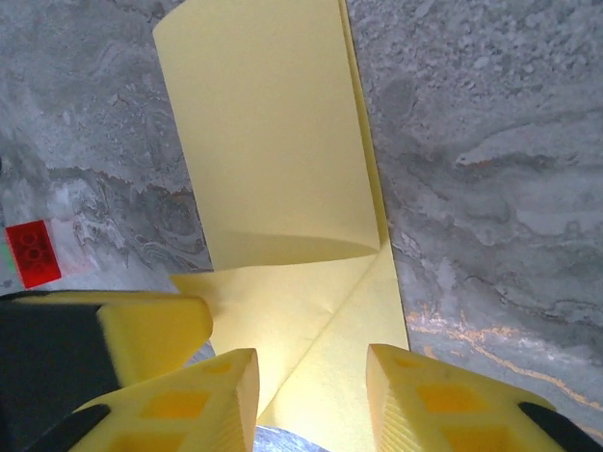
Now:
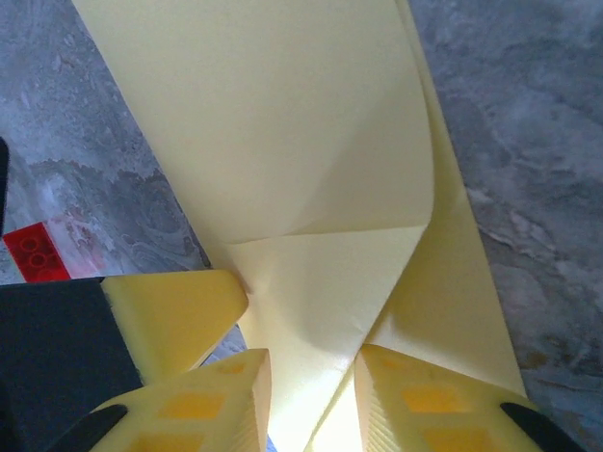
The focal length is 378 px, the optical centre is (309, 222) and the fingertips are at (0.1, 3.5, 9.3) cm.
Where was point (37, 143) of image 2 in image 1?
[66, 152]
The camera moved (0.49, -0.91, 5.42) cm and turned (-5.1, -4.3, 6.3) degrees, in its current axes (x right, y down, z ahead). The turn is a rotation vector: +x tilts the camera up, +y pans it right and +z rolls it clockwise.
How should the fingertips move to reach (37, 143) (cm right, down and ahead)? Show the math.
Match in image 1: (66, 152)
Lens distortion: small
With the camera's turn undone = (66, 152) rotated by (5.1, 4.3, -6.3) degrees = (93, 146)
Parallax in x = 93 - 37 = 56 px
Pixels from centre = 93 - 309 = -216 px
Depth = (focal length * move right - pixels from centre * move ahead) / parallax = (378 * 0.49 - (-216) * 5.42) / 56 = (185.22 - (-1170.72)) / 56 = 1355.94 / 56 = 24.2 cm
Right of the camera ≈ -17.7 cm
Down from the camera ≈ -5.2 cm
From the fingertips = (right, down, depth) - fingertips = (-17.7, -5.2, 24.2) - (0.1, 3.5, 9.3) = (-17.8, -8.7, 14.9) cm
If I closed now, would that point be between the fingertips? no
